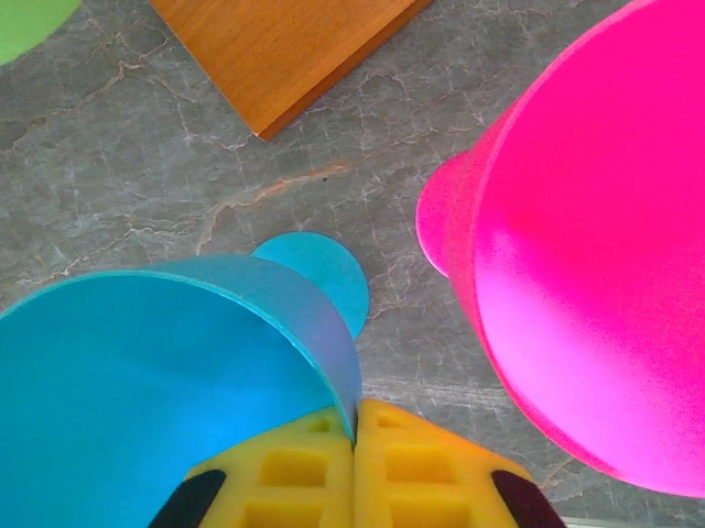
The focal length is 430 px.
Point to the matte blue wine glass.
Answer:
(143,374)

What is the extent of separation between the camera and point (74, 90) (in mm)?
239

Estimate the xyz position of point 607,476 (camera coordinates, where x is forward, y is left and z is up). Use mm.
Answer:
(243, -143, -124)

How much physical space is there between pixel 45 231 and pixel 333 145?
0.18m

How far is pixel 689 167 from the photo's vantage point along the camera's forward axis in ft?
0.36

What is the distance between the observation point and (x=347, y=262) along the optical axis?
0.778 feet

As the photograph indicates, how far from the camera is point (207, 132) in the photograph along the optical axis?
0.777ft

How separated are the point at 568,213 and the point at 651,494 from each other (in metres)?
0.20

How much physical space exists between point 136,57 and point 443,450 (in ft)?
0.84

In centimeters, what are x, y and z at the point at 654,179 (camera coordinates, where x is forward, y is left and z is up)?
(11.9, -8.3, 2.2)

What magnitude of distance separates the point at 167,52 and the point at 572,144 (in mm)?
215

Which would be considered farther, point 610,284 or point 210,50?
point 210,50

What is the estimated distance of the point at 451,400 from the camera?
24.4 centimetres

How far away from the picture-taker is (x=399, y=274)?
0.781ft

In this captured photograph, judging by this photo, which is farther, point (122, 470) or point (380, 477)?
point (122, 470)

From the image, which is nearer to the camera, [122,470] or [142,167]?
[122,470]

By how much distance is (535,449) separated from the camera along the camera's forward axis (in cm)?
24.3

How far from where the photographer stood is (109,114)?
0.785 feet

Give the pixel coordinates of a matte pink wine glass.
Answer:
(595, 264)
